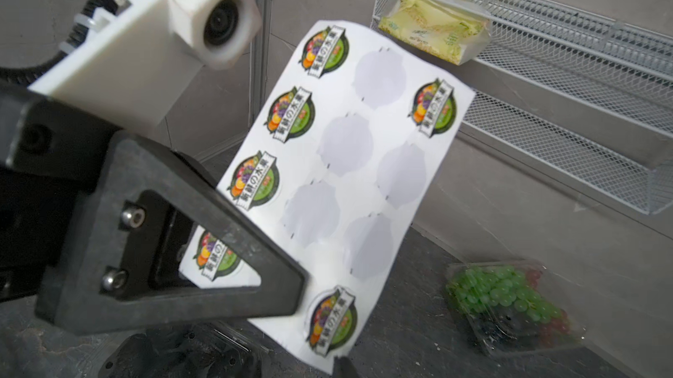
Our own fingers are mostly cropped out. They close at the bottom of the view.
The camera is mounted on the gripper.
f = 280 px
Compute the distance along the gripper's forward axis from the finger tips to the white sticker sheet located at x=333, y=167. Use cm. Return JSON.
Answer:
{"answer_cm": 4.6}
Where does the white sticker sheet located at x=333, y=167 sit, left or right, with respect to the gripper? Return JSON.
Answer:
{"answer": "right"}
